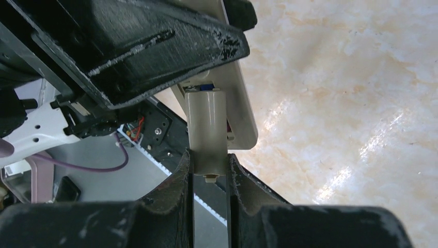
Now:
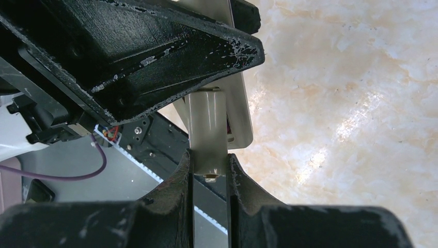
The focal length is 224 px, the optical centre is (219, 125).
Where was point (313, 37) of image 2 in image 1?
[321, 43]
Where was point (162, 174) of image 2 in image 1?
hidden
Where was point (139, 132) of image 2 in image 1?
[159, 132]
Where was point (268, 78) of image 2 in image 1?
[279, 82]
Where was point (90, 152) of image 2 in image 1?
[115, 151]
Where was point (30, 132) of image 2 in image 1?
[66, 125]
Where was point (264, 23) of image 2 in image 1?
[274, 31]
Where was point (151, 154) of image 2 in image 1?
[168, 154]
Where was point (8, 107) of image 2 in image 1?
[51, 103]
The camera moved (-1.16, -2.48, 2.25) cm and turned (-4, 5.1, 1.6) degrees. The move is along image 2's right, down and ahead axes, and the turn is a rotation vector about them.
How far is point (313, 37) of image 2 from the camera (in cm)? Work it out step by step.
In image 1: (321, 43)
Lens distortion: small
With the camera's turn undone = (321, 43) rotated by (4, -5.1, -1.6) degrees = (298, 26)
Disparity in x = 298 - 313 = -15 px
Pixels from centre = 298 - 219 = 79 px
Depth = (focal length · move right - pixels from centre · move ahead) / disparity = (224 · (-1.16) - 79 · 2.25) / (-15) = (-259.84 - 177.75) / (-15) = -437.59 / (-15) = 29.2 cm
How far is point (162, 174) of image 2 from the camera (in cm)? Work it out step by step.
In image 1: hidden, so can't triangulate
Depth by eye ≈ 44.1 cm
